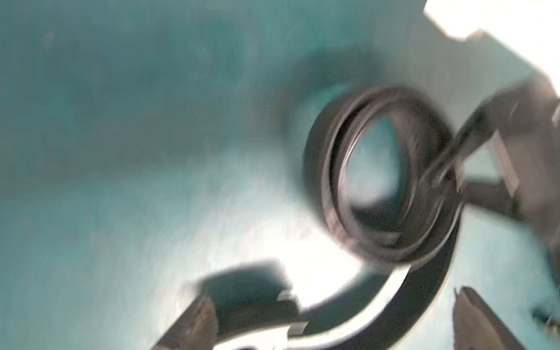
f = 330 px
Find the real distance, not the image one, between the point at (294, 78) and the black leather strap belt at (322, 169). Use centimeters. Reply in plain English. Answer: 7.5 cm
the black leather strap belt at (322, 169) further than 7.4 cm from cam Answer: yes
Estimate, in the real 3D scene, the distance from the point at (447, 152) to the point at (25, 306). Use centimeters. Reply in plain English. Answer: Just about 25.3 cm.
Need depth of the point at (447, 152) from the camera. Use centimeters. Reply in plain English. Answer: Somewhere near 18.4 cm.
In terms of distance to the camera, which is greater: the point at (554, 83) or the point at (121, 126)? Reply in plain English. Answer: The point at (121, 126) is farther.
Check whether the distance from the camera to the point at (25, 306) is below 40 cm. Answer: yes
